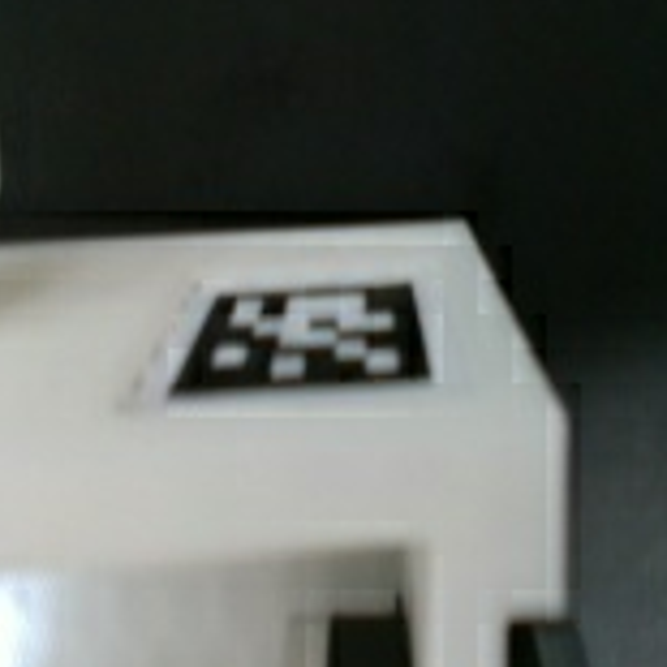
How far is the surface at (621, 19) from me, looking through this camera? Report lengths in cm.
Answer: 8.3 cm.
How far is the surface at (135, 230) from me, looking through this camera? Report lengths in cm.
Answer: 9.3 cm.
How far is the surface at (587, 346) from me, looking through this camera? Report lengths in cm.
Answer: 9.0 cm.
